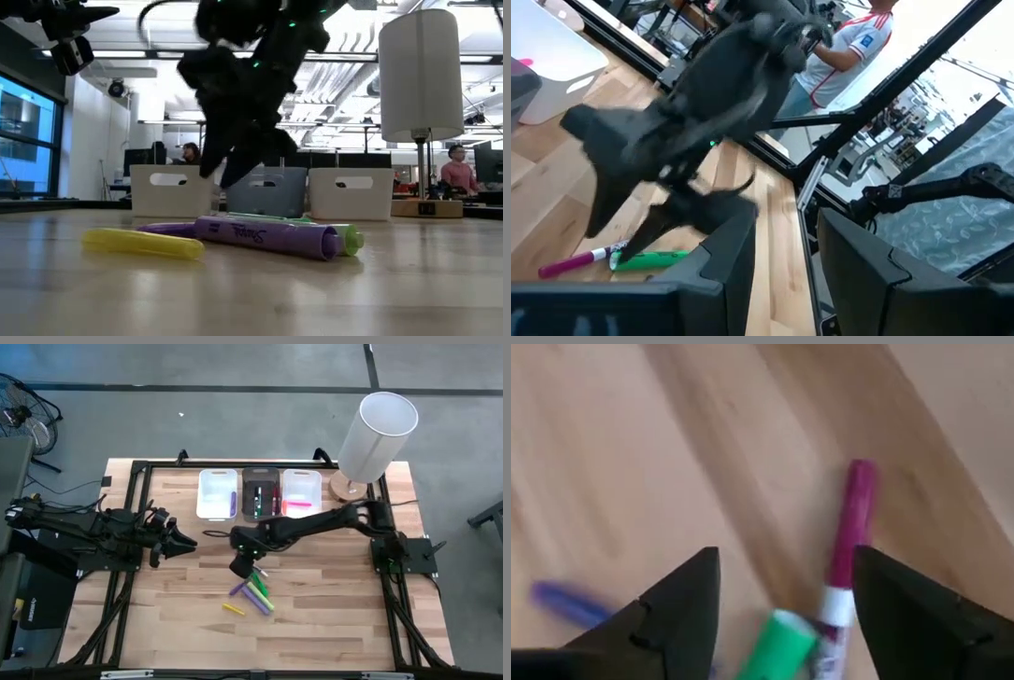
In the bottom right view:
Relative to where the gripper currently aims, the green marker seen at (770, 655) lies 4 millimetres to the left and 54 millimetres down.
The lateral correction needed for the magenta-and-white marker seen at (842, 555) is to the right.
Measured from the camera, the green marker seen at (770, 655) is 151 millimetres away.
